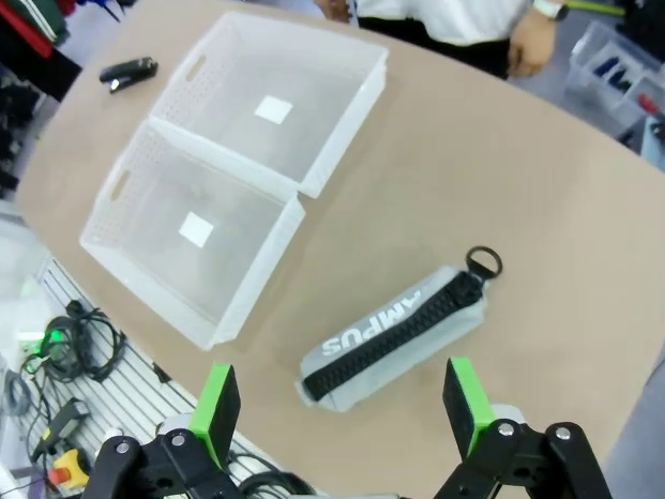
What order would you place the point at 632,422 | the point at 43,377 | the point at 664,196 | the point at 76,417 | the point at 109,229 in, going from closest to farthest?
the point at 664,196
the point at 109,229
the point at 76,417
the point at 43,377
the point at 632,422

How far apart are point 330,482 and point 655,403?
1.466 metres

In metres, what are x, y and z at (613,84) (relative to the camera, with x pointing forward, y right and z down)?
(1.237, 1.182, -0.711)

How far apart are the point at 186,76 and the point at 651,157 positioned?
3.835 ft

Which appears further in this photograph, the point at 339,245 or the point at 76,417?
the point at 76,417

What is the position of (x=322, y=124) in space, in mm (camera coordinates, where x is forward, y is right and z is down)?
(525, -14, -174)

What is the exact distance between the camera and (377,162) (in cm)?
49.6

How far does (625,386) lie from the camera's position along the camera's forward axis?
36.3cm

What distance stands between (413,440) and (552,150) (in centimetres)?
40.5

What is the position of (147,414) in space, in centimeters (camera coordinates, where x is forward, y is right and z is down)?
(65.2, -36.1, 31.9)

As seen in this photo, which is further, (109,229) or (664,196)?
(109,229)

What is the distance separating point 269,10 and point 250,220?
40.0cm

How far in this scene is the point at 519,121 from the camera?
0.462 m

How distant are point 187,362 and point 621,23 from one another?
229.1 centimetres

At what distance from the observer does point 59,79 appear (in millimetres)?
1503

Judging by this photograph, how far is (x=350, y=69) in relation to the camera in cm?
51.6

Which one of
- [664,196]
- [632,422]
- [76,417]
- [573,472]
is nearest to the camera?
[573,472]

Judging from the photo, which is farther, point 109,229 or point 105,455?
point 109,229

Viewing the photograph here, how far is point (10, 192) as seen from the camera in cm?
203.6

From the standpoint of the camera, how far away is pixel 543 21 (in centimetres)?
46.7

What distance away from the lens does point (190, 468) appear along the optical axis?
81 mm

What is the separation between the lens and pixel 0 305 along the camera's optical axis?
619 millimetres

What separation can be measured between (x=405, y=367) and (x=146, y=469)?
387 millimetres
